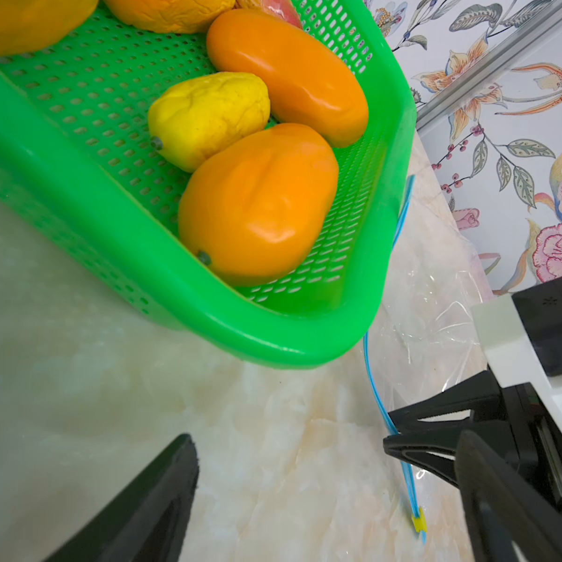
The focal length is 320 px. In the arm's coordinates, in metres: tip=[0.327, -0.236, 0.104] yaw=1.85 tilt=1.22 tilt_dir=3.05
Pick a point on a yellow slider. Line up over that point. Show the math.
Yellow slider: at (418, 524)
Where the gripper would land: (188, 471)
Gap right in the image ≈ 0.189 m
Gap up in the image ≈ -0.024 m
Image right, in the arm's axes = (cos(yaw), sin(yaw)) = (cos(1.85), sin(1.85)) = (-0.276, 0.961)
Image up, in the arm's axes = (-sin(yaw), cos(yaw)) = (-0.961, -0.276)
Move = gap right * image right + gap up * image up = 0.189 * (-0.276, 0.961) + (-0.024) * (-0.961, -0.276) = (-0.029, 0.188) m
New position = tip + move = (0.327, -0.236) + (-0.029, 0.188) = (0.298, -0.048) m
Length of the move = sqrt((-0.029)^2 + 0.188^2) = 0.190 m
Lined up before moving (within 0.02 m)? 0.190 >= 0.02, so no
